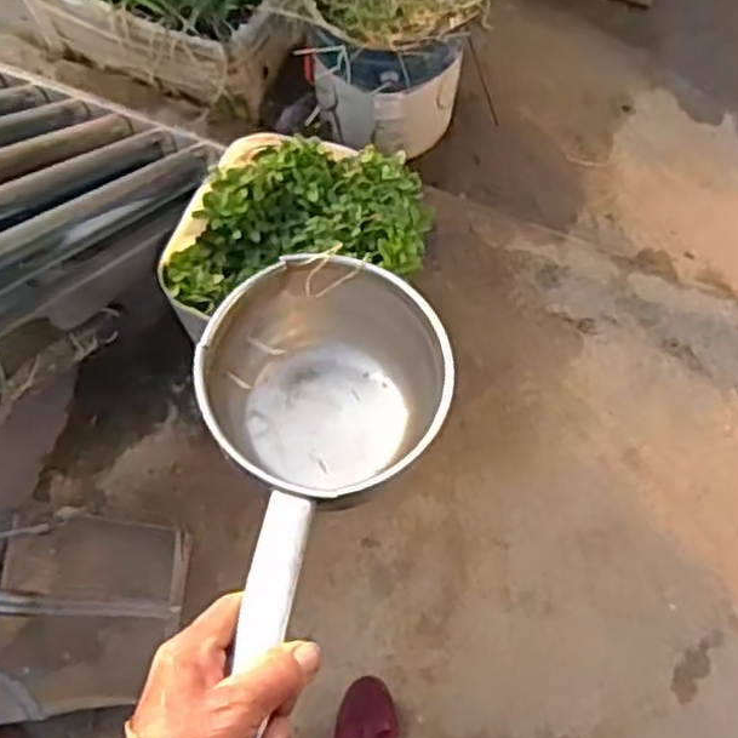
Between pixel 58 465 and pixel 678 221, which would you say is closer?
pixel 58 465

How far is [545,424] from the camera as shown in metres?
1.311

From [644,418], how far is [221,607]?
3.359 feet

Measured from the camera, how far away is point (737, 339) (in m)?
1.362

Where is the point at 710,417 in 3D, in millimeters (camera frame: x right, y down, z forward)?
(546, 78, 1328)

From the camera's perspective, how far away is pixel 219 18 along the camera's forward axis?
1382mm

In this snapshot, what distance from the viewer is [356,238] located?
107.4 cm

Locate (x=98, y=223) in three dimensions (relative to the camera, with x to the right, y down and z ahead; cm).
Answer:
(-37.2, -20.0, 117.1)

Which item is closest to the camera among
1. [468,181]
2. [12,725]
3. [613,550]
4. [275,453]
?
[275,453]

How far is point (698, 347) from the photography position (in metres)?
1.361

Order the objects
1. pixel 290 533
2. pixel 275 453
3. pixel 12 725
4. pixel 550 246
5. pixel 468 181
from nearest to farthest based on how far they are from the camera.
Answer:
pixel 290 533
pixel 275 453
pixel 12 725
pixel 550 246
pixel 468 181

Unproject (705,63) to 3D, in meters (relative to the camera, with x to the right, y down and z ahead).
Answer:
(0.671, -0.608, 1.648)

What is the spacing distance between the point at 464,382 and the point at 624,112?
2.225 feet

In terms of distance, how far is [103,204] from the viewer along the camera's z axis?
116.9 cm

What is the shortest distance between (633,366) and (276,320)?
3.020 feet

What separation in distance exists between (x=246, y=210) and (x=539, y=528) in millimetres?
643

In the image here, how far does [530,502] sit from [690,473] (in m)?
0.258

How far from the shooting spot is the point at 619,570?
126.1 centimetres

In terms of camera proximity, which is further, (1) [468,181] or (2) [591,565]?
(1) [468,181]

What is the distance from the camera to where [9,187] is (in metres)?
1.159

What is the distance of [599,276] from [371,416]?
0.919 m

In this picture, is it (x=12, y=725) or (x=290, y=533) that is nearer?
(x=290, y=533)

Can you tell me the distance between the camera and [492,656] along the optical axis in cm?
122.9
